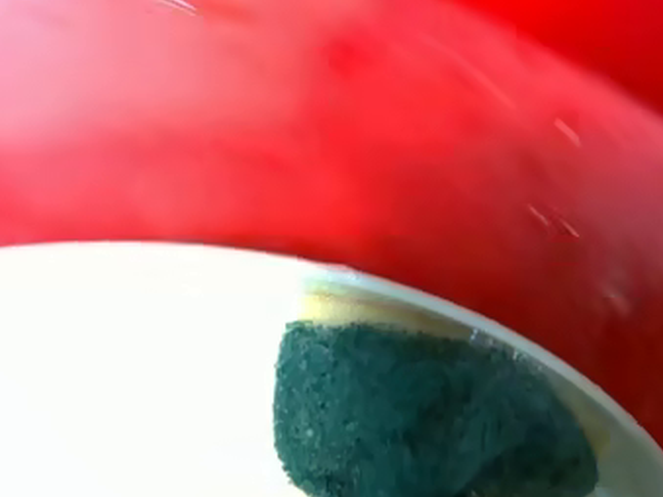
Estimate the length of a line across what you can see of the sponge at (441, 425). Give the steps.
True span ≈ 3.9 cm
Edge pixels: (312, 495), (541, 372)
Span in pixels = √((541 − 312)² + (495 − 372)²) = 260 px
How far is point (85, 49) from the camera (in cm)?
7.7
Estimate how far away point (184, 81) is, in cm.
8.0
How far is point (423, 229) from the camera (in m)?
0.092
